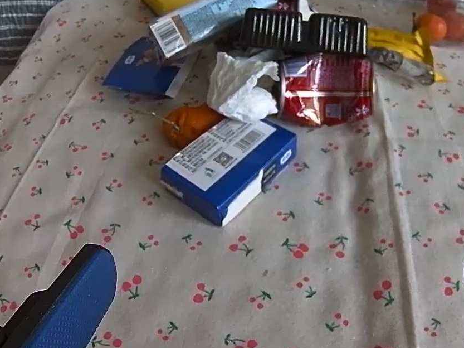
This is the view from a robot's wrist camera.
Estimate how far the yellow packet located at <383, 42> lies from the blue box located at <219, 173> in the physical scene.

0.238 m

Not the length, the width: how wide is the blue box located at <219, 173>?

0.059 m

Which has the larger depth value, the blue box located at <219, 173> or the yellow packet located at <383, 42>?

the yellow packet

